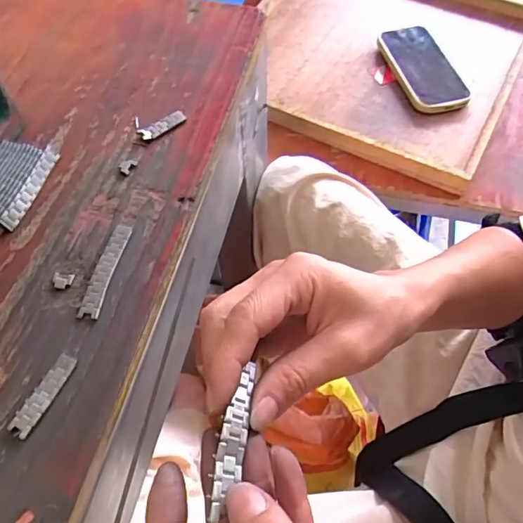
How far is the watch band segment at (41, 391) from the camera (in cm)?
26.3
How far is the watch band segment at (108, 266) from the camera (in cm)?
30.3
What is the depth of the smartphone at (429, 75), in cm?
69.1
